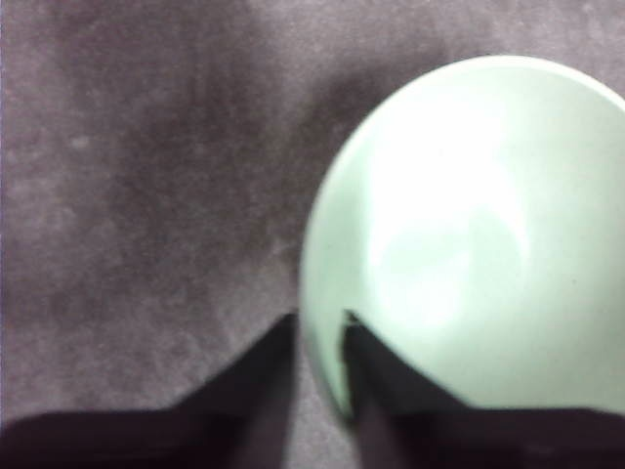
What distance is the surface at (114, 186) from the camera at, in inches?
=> 6.5 in
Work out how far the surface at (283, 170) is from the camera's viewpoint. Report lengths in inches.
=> 7.1 in
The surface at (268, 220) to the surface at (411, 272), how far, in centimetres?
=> 6.2 cm
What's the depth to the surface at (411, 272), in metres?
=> 0.179 m
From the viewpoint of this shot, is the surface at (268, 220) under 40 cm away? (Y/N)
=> Y
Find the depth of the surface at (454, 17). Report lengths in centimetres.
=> 20.4 cm
